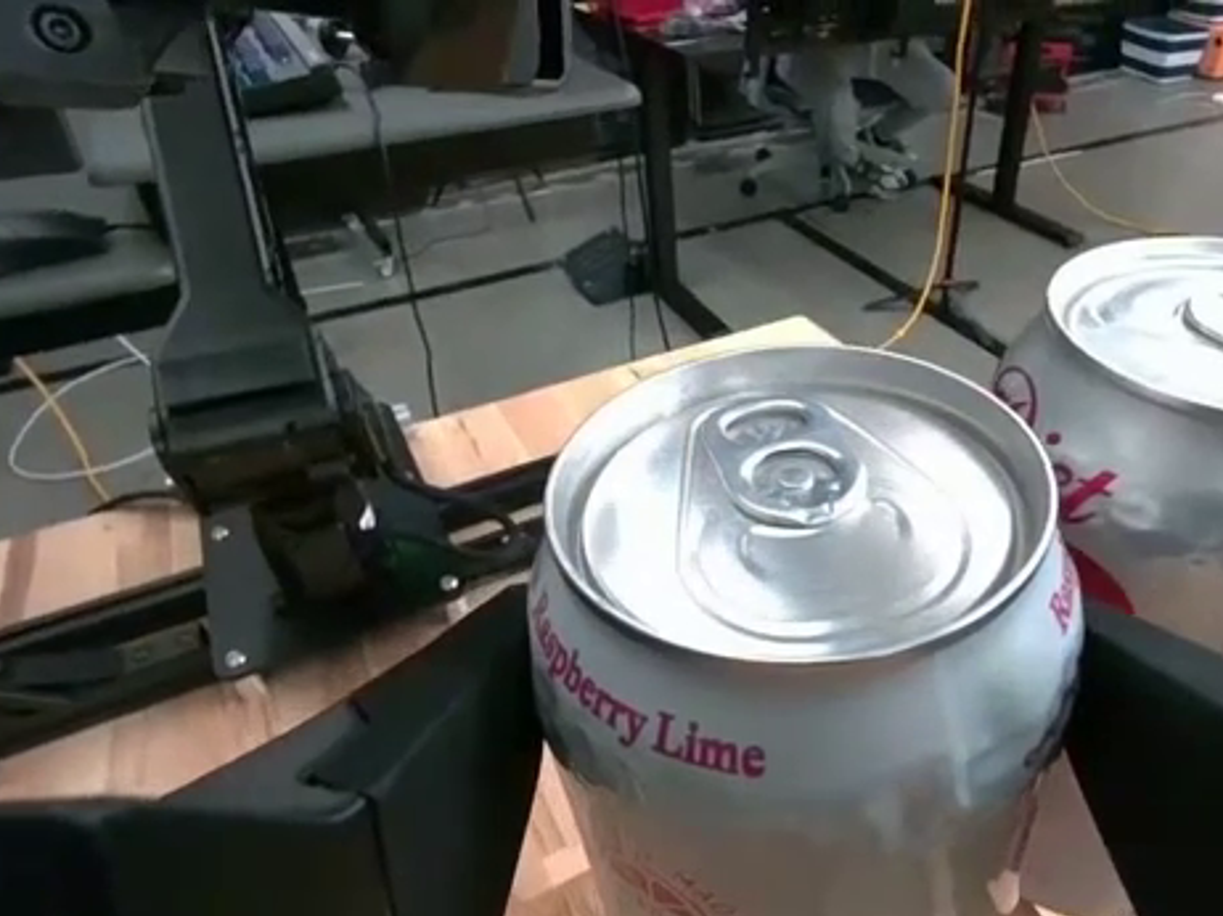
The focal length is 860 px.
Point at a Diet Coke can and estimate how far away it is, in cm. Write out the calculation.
Location: (808, 599)
Edge pixels: (533, 649), (1078, 649)
Span in pixels = 1078 - 533 = 545 px
Real span ≈ 5.6 cm
Depth = focal length * real span / span in pixels = 860 * 5.6 / 545 = 8.8 cm
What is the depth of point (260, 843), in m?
0.049
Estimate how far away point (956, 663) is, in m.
0.079
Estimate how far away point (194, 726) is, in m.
0.418
